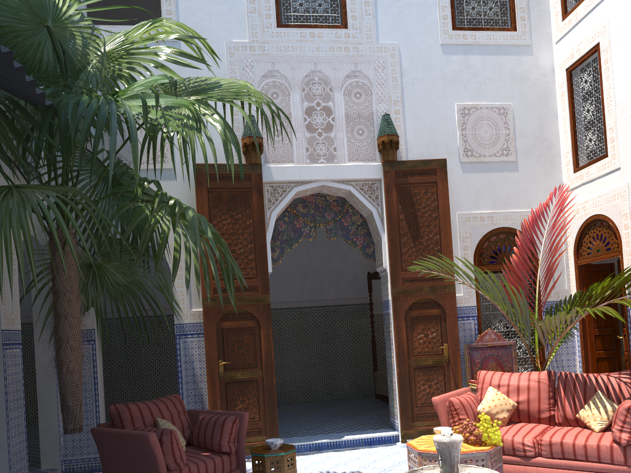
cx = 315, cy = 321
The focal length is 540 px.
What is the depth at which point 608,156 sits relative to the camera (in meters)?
4.49

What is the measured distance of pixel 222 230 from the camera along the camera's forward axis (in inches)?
180

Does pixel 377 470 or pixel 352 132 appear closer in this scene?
pixel 377 470

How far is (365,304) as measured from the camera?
7.66 m

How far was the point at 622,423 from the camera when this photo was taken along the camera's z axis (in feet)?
9.93

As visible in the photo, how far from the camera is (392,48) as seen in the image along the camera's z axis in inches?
194

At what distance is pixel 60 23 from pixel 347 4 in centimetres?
292

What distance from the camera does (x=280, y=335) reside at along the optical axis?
7.48m

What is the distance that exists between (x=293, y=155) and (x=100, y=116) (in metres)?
2.46

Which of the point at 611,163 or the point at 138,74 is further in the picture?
the point at 611,163

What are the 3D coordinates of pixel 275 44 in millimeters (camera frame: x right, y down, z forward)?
(-357, -2454, 4778)

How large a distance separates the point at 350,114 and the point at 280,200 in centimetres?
102

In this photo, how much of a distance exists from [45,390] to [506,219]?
4288 millimetres

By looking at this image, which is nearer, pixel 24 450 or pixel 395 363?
pixel 24 450

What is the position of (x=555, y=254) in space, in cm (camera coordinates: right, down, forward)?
(175, -49, 393)

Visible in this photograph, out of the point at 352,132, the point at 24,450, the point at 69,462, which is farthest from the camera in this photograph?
the point at 352,132

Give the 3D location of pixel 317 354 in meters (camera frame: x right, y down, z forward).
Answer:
(0.02, 0.46, 7.55)

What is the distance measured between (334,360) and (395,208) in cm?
321

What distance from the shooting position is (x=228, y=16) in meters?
4.73

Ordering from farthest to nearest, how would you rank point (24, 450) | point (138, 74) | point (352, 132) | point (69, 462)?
point (352, 132) > point (69, 462) > point (24, 450) > point (138, 74)

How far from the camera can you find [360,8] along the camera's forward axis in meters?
4.90

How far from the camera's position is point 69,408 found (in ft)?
10.8

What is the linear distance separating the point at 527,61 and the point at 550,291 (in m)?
2.60
